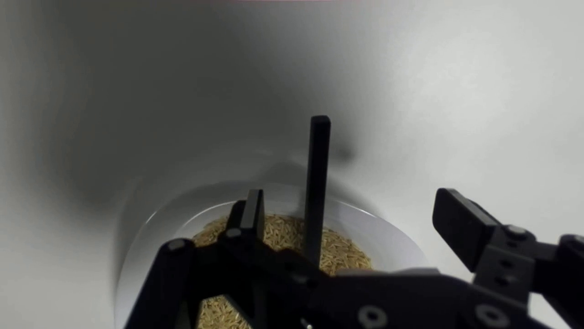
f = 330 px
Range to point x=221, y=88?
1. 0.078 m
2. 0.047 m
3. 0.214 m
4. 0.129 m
3
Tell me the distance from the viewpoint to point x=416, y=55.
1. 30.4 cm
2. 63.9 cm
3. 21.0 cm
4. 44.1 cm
3
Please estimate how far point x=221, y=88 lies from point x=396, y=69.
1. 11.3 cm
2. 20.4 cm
1
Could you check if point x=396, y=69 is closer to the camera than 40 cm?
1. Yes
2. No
1
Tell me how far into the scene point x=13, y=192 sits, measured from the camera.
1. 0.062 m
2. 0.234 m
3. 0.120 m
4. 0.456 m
2
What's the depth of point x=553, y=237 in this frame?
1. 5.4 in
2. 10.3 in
2
